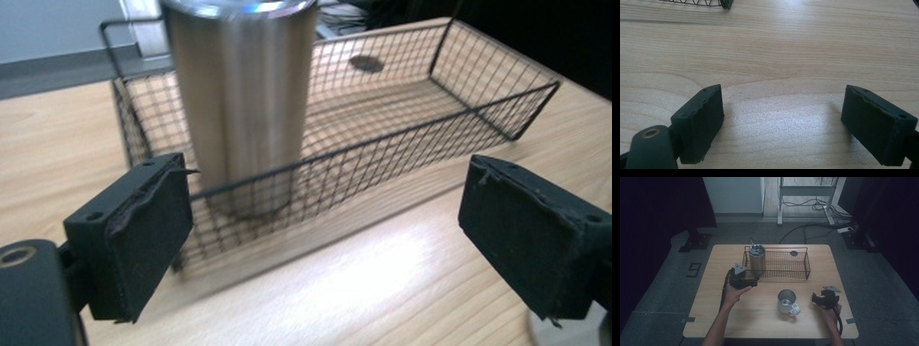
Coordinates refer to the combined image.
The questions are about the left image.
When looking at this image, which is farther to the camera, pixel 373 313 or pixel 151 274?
pixel 373 313

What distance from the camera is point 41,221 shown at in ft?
0.824

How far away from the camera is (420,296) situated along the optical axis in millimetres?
229

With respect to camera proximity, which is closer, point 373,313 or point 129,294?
point 129,294

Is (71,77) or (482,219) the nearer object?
(482,219)

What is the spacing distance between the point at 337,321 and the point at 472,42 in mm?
495

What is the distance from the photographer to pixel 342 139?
333 millimetres

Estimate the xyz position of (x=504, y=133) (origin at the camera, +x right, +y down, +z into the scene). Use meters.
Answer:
(0.225, -0.045, 0.353)

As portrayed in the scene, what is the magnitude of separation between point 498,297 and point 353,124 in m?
0.210

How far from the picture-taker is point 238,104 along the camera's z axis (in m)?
0.178

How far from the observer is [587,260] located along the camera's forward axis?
0.058 metres

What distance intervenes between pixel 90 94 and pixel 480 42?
56.6 cm

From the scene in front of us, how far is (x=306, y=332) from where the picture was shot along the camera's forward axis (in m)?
0.209

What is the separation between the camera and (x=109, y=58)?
1537mm

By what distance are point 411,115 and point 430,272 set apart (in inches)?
7.65

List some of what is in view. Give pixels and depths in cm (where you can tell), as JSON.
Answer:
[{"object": "tall steel tumbler", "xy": [241, 93], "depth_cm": 17.3}, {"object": "black wire basket", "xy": [433, 123]}]

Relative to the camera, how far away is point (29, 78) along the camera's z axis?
1.392 meters

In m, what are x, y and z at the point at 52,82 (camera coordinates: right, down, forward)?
(-1.135, -0.406, 1.390)
